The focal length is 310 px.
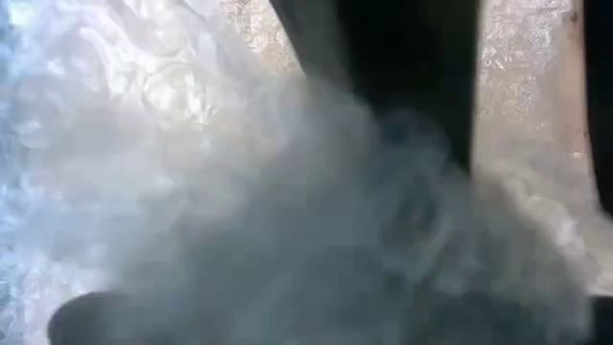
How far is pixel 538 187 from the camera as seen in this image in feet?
0.531

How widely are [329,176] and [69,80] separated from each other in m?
0.160

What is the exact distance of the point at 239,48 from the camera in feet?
0.571

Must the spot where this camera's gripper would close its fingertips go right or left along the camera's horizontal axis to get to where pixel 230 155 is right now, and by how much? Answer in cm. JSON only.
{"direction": "left", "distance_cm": 5.3}

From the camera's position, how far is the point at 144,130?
0.175m

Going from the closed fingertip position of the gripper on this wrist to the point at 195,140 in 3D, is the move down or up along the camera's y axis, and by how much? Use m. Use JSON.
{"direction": "up", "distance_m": 0.038}

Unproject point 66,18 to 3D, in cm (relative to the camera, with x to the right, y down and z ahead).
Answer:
(-14.0, -9.0, 17.9)

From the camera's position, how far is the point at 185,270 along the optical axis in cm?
17.0

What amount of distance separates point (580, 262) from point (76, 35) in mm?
303

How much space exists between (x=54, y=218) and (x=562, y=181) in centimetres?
28.0

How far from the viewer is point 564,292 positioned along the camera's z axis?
6.19 inches

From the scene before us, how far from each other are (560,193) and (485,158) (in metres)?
0.043

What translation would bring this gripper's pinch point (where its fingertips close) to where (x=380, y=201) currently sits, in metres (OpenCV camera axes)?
(0.029, -0.004, 0.057)

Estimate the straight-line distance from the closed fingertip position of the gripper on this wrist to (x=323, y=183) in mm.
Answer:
61

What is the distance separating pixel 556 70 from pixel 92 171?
0.848 feet

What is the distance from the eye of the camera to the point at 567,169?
6.34 inches

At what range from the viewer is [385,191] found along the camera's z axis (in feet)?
0.546

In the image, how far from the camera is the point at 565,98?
0.159m

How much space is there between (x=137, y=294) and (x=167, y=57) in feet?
0.439

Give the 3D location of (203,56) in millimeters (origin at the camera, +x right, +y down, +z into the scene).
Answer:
(-58, -67, 175)

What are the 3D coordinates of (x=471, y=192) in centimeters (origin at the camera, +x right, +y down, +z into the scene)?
(8.7, 0.9, 16.4)

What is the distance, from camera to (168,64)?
176mm
